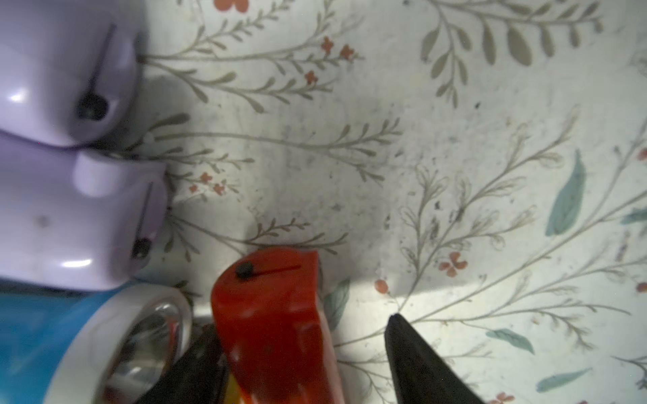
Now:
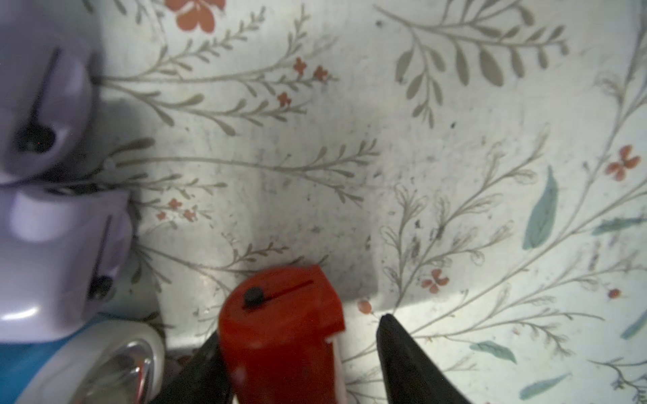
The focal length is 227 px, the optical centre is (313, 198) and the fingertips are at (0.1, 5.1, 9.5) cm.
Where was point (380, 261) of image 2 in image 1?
[399, 241]
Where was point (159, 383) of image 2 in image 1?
[186, 346]
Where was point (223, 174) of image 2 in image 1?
[251, 150]
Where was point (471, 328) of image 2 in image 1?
[488, 315]
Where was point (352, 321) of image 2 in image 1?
[368, 299]
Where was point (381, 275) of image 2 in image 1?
[399, 255]
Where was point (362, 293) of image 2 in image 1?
[380, 273]
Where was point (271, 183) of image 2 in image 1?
[295, 160]
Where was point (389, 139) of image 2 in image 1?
[412, 118]
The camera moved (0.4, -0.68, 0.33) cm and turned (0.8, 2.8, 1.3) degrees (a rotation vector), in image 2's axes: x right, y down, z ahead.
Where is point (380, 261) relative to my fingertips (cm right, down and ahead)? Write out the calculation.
Match in image 1: (399, 241)
Lens distortion: small
With the camera's turn undone = (399, 241) rotated by (-0.8, -2.8, -1.3) degrees = (388, 242)
Parallax in y = 242 - 261 = -19 px
Pixels from centre = 242 - 198 = 44 px
Depth = (focal length * move down - pixels from centre * move ahead) / parallax = (227 * (-0.68) - 44 * 0.33) / (-19) = (-154.36 - 14.52) / (-19) = -168.88 / (-19) = 8.9 cm
Right of the camera ~ 2.6 cm
Down from the camera ~ 2.3 cm
From the fingertips = (right, down, depth) - fingertips = (2.6, 2.3, 8.9) - (0.1, 5.1, 9.5) = (2.5, -2.8, -0.6) cm
Between the fingers? no
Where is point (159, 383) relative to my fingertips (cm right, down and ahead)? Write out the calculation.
Match in image 1: (186, 346)
Lens distortion: small
With the camera's turn undone = (186, 346) rotated by (-0.8, -2.8, -1.3) degrees = (173, 358)
Parallax in y = 358 - 383 = -25 px
Pixels from centre = 358 - 198 = 160 px
Depth = (focal length * move down - pixels from centre * move ahead) / parallax = (227 * (-0.68) - 160 * 0.33) / (-25) = (-154.36 - 52.8) / (-25) = -207.16 / (-25) = 8.3 cm
Right of the camera ~ -5.6 cm
Down from the camera ~ 6.3 cm
From the fingertips = (right, down, depth) - fingertips = (-5.6, 6.3, 8.3) - (0.1, 5.1, 9.5) = (-5.7, 1.2, -1.2) cm
Between the fingers? no
